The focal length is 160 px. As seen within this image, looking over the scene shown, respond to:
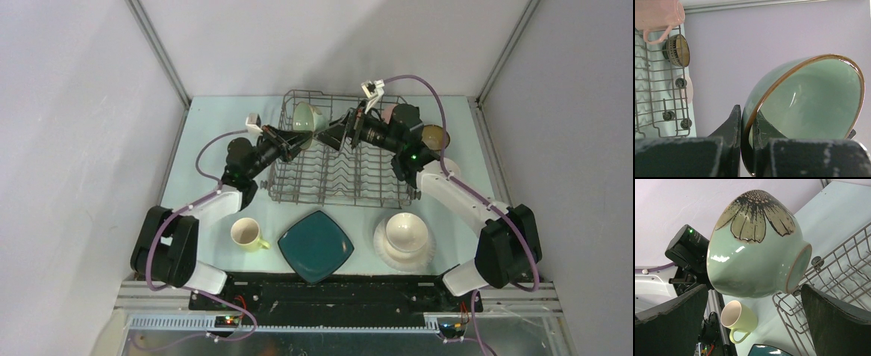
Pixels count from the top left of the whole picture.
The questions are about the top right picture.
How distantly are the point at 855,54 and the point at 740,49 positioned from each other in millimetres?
602

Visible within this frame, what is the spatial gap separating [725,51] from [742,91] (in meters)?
0.222

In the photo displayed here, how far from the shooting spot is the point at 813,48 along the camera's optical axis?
0.825 metres

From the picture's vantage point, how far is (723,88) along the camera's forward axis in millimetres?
822

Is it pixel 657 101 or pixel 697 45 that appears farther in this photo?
pixel 697 45

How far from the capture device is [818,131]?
0.180m

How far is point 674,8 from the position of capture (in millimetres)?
380

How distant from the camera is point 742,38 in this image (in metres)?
0.812

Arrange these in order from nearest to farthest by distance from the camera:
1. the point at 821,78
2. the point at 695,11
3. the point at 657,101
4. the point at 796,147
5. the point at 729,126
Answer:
the point at 796,147, the point at 729,126, the point at 821,78, the point at 657,101, the point at 695,11

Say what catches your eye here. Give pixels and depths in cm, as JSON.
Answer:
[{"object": "pink mug", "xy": [654, 15], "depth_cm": 37.6}, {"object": "brown bowl", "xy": [677, 51], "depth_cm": 49.5}]

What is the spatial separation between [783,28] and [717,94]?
0.482 m

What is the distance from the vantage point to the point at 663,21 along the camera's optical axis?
387 millimetres

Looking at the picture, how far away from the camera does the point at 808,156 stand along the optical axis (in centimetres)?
3.1

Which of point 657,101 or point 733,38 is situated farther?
point 733,38

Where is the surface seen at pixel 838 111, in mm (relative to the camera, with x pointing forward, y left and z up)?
(175, -94, -26)

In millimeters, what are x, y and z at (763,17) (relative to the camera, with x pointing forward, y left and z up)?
(810, -51, 363)

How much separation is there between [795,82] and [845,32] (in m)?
0.838

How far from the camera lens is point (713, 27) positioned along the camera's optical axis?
805 millimetres
